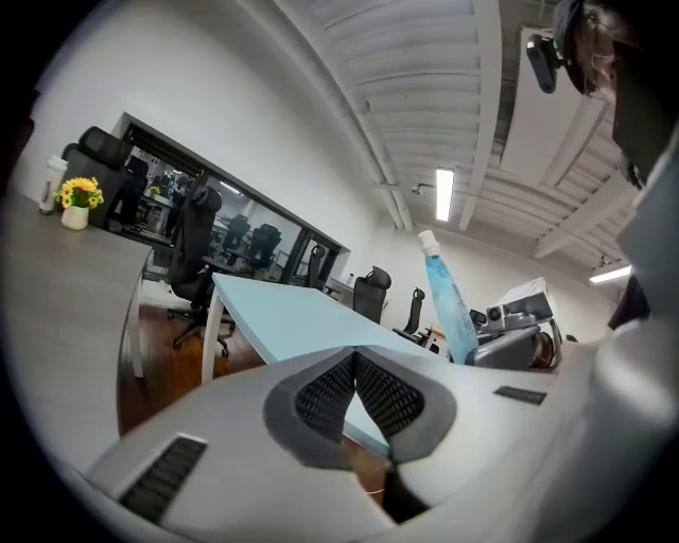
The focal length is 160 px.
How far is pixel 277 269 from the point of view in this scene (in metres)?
2.292

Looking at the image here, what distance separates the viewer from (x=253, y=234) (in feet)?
5.870

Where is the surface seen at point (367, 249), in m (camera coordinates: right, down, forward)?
(0.349, -0.341, 3.565)

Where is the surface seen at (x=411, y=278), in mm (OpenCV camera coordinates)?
(1161, 268, 3033)

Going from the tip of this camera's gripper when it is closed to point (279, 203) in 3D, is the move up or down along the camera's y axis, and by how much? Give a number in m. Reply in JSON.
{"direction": "up", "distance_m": 0.775}

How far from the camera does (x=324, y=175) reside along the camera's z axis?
2.065m

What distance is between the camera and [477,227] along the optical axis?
264.4 centimetres

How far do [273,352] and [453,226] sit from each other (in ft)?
11.643

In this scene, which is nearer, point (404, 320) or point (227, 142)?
point (227, 142)

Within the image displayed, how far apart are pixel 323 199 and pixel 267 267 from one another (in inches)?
49.94

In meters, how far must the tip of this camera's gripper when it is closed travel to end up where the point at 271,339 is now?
0.402

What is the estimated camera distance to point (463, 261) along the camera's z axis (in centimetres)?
267.9

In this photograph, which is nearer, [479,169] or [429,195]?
[479,169]

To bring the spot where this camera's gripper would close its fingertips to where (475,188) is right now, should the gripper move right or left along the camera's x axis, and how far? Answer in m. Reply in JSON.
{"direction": "right", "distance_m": 1.589}

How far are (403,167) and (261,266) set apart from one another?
2.654 m

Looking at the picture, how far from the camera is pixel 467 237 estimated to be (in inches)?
106.89

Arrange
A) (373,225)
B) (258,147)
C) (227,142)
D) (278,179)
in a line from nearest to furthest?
(227,142), (258,147), (278,179), (373,225)

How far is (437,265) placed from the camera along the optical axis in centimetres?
13.2

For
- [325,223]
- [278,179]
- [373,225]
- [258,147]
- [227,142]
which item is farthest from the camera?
[373,225]

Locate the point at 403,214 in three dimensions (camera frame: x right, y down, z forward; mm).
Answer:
(946, -923, 2793)

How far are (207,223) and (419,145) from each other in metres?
2.505

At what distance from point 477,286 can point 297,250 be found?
126.16 inches

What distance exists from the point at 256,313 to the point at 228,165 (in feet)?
4.906

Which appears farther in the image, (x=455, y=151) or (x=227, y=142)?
(x=455, y=151)

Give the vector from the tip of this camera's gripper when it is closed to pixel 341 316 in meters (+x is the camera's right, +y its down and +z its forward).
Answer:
(-0.069, 0.236, 0.754)

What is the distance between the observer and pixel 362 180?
277.9 cm

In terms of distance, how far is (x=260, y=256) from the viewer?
6.521ft
